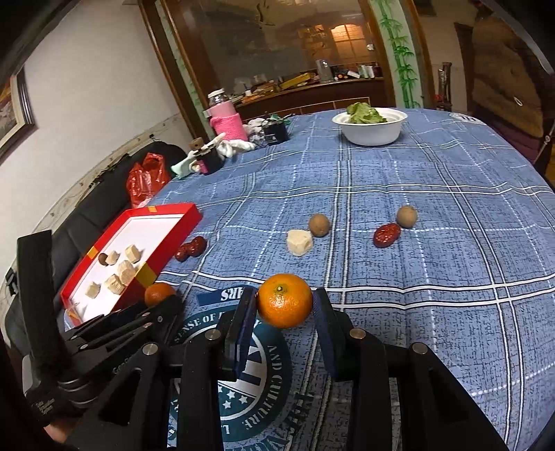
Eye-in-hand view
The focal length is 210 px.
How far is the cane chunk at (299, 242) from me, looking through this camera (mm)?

197 mm

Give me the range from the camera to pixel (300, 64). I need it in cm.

102 cm

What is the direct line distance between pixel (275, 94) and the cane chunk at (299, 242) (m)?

1.20 m

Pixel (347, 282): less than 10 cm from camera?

no

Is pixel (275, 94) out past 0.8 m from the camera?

yes

